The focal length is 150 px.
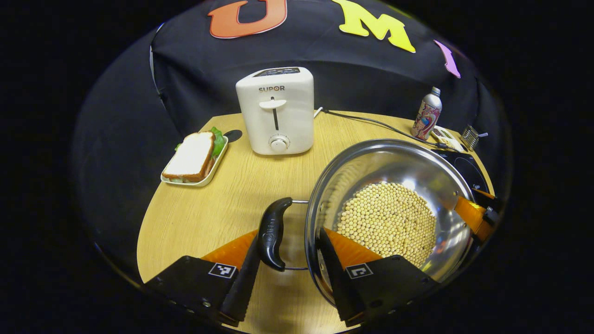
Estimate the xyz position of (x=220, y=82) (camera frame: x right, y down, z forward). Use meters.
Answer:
(-0.264, -0.347, 0.385)

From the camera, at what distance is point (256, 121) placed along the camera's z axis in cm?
21.2

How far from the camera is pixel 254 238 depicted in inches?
4.61

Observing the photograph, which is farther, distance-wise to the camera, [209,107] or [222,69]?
[209,107]

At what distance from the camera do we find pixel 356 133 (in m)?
0.33

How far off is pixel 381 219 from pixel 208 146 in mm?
322

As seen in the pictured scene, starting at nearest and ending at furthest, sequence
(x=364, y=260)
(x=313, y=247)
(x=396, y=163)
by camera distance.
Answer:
(x=364, y=260) → (x=313, y=247) → (x=396, y=163)

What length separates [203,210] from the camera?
0.629 feet

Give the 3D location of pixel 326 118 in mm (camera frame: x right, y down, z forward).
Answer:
(84, -159, 379)

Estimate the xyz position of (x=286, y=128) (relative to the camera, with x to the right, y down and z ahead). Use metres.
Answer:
(-0.016, -0.072, 0.222)

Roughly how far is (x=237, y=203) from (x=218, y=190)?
0.157 ft

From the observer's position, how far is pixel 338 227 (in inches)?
6.86

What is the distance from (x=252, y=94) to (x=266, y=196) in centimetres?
16.9

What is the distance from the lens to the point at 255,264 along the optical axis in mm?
89

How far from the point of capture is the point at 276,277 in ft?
0.43

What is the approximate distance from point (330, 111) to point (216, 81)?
41.3 cm

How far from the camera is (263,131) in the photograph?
22.4 cm

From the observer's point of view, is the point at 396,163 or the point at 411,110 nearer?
the point at 396,163

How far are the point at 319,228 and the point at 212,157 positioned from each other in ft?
0.75

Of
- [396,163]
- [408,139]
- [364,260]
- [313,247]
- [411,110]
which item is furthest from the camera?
[411,110]

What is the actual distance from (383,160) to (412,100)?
1.876ft

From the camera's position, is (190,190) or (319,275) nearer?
(319,275)

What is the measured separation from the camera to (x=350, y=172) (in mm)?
189
